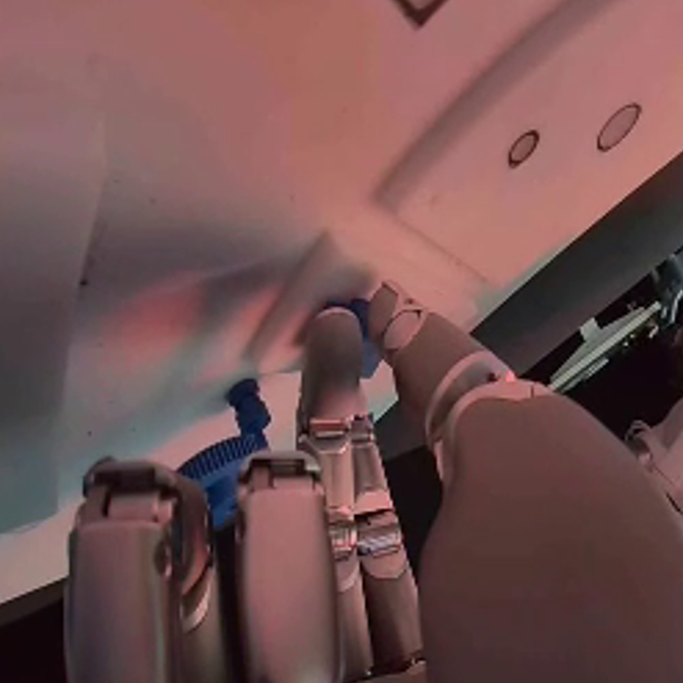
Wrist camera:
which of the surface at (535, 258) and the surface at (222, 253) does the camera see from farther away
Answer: The surface at (535, 258).
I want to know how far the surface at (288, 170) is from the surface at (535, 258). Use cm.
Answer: Approx. 14.8 cm.
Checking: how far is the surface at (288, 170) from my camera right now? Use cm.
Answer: Approx. 9.3 cm.
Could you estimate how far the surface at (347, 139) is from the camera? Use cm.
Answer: Approx. 9.4 cm.
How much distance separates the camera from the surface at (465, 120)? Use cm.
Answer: Approx. 9.7 cm.
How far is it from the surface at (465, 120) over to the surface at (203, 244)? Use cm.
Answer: Approx. 7.4 cm.
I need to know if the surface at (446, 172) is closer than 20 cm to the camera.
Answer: Yes.
